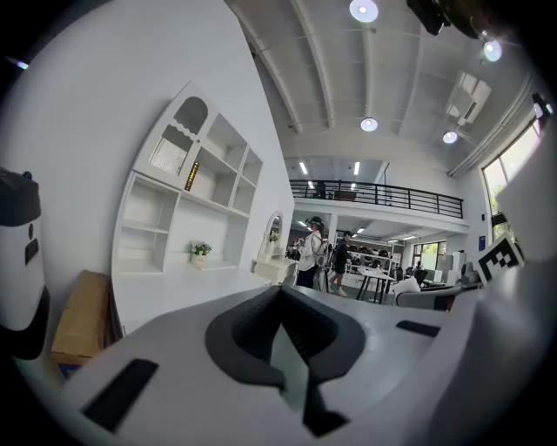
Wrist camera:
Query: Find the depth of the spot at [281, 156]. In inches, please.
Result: 86.3 inches.
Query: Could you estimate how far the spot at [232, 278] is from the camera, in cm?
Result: 90.7 centimeters.
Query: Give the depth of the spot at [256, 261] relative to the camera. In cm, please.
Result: 181.3 centimeters.
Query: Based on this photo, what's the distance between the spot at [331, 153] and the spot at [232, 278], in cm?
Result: 539.8 centimeters.
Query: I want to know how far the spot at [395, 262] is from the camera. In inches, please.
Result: 154.3 inches.
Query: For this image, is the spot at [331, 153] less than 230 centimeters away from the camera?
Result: No.
